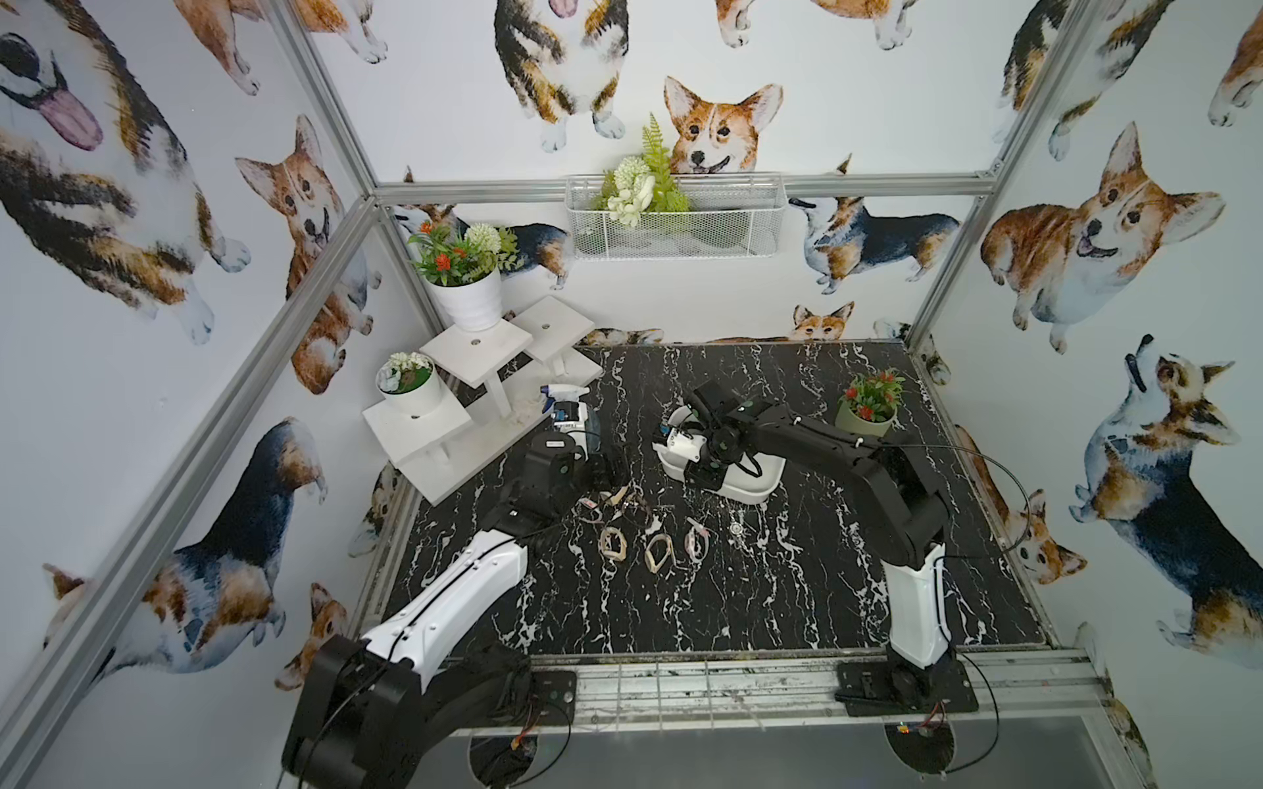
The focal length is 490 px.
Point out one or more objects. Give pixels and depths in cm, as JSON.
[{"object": "large white pot red flowers", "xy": [462, 271], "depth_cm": 86.1}, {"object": "beige slim strap watch", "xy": [655, 566], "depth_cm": 85.7}, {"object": "white tiered plant stand", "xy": [498, 376], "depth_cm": 101.3}, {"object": "small white pot white flowers", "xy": [409, 382], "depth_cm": 85.9}]
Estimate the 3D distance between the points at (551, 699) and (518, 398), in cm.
60.9
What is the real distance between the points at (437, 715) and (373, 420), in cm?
57.8
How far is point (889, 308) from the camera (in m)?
1.22
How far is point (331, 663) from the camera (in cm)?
41.2
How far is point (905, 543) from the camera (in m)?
0.53
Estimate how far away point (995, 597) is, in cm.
85.1
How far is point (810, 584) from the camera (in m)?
0.86
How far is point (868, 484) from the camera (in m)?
0.52
